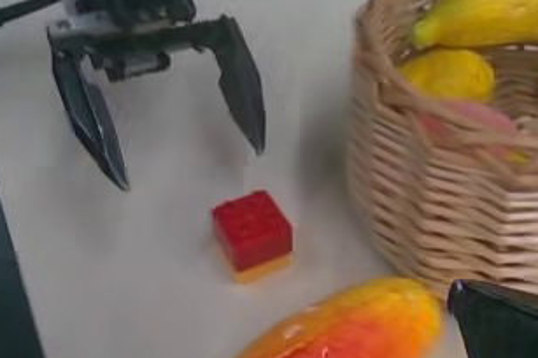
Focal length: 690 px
- the brick seen at column 253, row 236 width across (centimeters): 3.4
- farther target (the basket seen at column 537, row 225, the brick seen at column 253, row 236): brick
